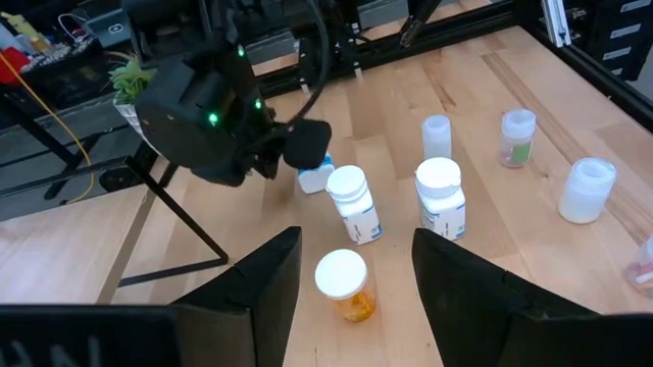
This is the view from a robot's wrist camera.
If a scanner read the photo column by column starting from the left, which would it reach first: the white bottle at (441, 195) or the white cap at (341, 271)?
The white cap.
If you walked around to the far side and faced the camera, would the white cap at (341, 271) be on your right or left relative to the white bottle at (441, 195)?
Right.
